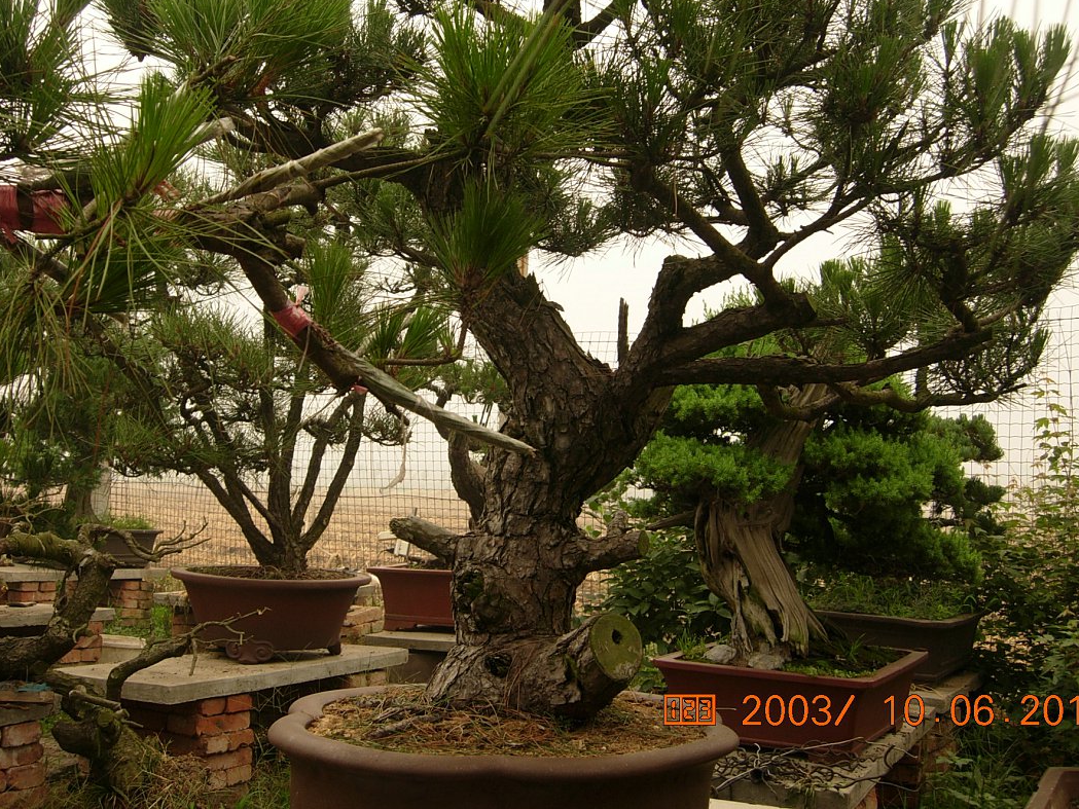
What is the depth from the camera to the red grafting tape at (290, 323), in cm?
138.0
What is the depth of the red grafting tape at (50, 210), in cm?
127.0
